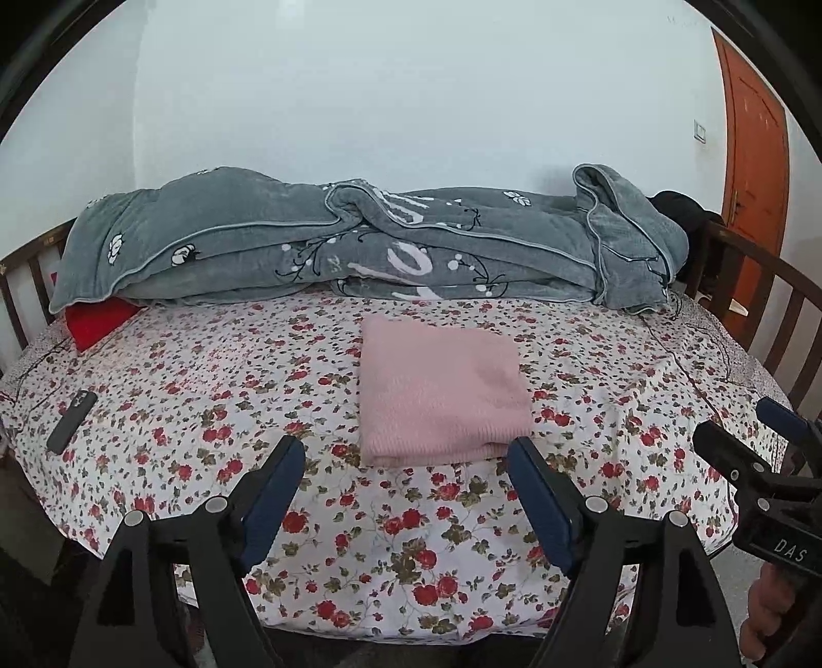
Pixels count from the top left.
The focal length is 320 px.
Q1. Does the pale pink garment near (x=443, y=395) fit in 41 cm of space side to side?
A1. yep

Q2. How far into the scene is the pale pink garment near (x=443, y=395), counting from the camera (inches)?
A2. Roughly 12.9 in from the viewpoint.

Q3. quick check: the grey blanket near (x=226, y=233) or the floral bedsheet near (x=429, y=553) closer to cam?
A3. The floral bedsheet sits closer.

